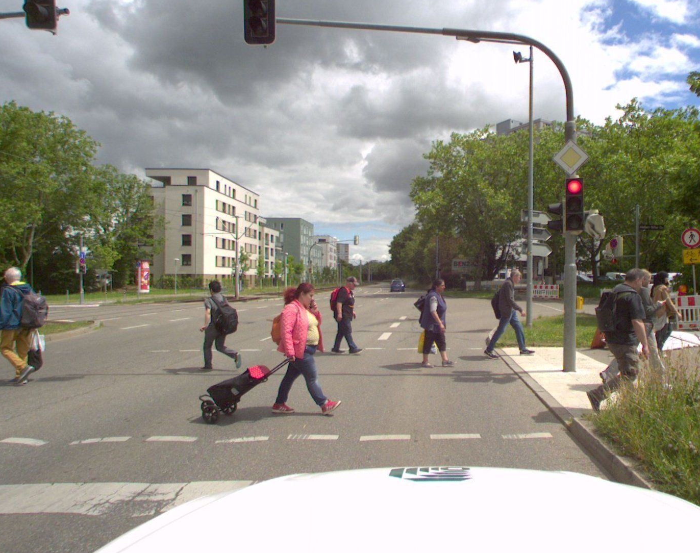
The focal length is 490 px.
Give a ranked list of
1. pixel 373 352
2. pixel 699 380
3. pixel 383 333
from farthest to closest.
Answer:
pixel 383 333, pixel 373 352, pixel 699 380

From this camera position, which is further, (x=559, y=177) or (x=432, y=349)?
(x=559, y=177)

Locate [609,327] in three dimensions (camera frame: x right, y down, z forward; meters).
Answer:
(2.82, 0.55, 4.97)

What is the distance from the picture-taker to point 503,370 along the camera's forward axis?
8.12 meters

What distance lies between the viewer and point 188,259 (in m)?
76.3

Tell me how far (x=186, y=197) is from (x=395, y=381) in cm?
7375

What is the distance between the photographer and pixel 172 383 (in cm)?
816

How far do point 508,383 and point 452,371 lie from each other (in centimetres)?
124

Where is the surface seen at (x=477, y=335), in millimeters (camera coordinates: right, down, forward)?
(3512, 1577, 12876)

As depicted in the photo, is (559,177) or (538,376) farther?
(559,177)

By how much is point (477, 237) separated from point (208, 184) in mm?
46500

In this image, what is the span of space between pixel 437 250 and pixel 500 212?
1928 centimetres

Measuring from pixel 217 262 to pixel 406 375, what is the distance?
75.7m

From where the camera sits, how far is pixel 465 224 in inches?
1969

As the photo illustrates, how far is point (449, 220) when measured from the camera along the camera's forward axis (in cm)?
4589

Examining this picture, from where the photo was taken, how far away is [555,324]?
14.2 metres

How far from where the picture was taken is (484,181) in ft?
134

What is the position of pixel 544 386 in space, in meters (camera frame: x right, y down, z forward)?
(2.72, 1.51, 6.50)

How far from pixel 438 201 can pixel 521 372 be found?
3466 centimetres

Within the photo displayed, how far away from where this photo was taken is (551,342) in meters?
10.5

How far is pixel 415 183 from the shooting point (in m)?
43.2

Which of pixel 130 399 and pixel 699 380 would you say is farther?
pixel 130 399

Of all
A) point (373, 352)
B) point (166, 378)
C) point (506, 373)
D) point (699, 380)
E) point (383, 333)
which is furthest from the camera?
point (383, 333)
